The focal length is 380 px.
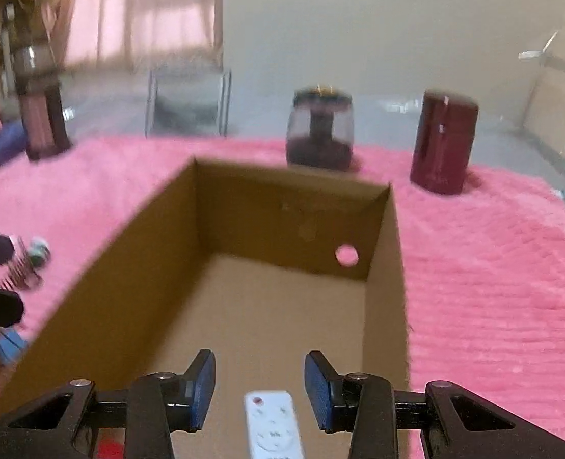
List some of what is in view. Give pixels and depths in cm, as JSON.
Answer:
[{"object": "dark red canister", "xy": [442, 147], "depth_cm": 66.5}, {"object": "pink blanket", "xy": [516, 282], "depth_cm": 46.1}, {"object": "white remote", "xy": [274, 431], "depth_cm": 27.7}]

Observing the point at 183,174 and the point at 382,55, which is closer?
the point at 183,174

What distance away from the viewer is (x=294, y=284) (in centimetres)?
43.8

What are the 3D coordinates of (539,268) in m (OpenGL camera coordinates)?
(0.400, -0.049, -0.494)

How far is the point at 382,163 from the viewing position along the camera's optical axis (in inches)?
31.03

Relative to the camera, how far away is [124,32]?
198.5cm

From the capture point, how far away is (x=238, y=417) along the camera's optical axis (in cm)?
29.0

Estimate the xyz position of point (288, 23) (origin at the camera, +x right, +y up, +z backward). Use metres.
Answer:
(0.031, 0.772, -1.282)

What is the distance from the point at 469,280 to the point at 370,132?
0.649 m

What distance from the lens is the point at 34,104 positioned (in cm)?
73.6

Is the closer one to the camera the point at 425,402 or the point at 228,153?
the point at 425,402

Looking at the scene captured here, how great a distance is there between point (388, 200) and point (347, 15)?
1168mm

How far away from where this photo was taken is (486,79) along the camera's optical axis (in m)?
1.280

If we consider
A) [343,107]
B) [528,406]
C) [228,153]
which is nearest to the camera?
[528,406]

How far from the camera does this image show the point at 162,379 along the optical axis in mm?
93

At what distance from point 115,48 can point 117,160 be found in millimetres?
1781

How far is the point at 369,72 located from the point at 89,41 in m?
1.781

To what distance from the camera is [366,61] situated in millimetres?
1325
